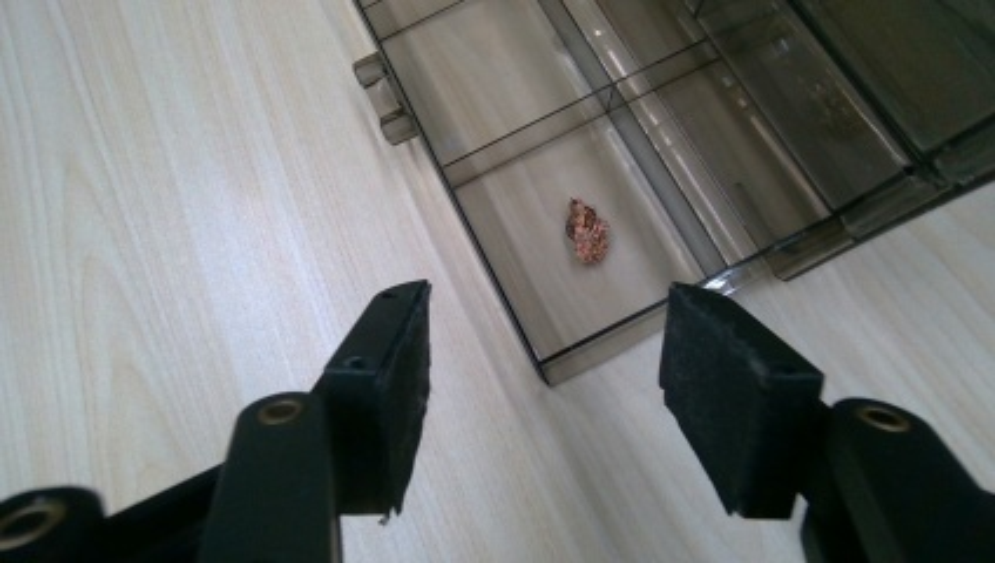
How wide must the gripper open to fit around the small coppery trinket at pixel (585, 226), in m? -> 0.014 m
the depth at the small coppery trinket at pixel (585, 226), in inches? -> 6.9 in.
